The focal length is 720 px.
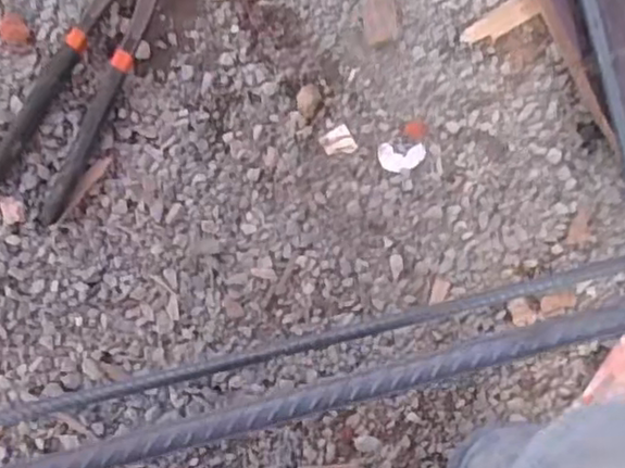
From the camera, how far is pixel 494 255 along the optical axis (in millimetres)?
555

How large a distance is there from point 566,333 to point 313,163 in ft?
1.05

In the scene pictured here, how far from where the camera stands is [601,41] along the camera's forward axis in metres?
0.54

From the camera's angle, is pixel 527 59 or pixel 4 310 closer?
pixel 4 310

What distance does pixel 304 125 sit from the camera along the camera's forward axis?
539mm

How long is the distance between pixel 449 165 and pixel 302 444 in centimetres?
23.3

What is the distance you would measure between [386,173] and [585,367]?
213mm

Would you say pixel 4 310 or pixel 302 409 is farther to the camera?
pixel 4 310

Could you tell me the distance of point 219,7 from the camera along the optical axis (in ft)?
1.75

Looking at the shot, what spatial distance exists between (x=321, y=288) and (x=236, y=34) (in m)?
0.19

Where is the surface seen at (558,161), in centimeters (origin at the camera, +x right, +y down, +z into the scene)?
(18.3, -5.3, 56.5)

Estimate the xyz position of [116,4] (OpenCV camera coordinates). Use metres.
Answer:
(-0.138, -0.159, 0.519)

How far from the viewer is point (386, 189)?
54.5 centimetres

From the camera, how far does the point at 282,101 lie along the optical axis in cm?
53.6

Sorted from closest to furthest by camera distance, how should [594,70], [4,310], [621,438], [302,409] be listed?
[621,438]
[302,409]
[4,310]
[594,70]

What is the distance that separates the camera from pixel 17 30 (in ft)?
1.66

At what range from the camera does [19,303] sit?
49.2cm

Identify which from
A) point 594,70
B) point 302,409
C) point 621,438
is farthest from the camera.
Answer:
point 594,70

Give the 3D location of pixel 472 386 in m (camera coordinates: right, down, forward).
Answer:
(0.120, 0.116, 0.547)

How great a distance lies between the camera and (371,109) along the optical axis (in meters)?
0.55

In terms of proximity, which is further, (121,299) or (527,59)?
(527,59)

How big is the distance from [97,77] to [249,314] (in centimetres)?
19.7

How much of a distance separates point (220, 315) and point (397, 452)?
167 millimetres
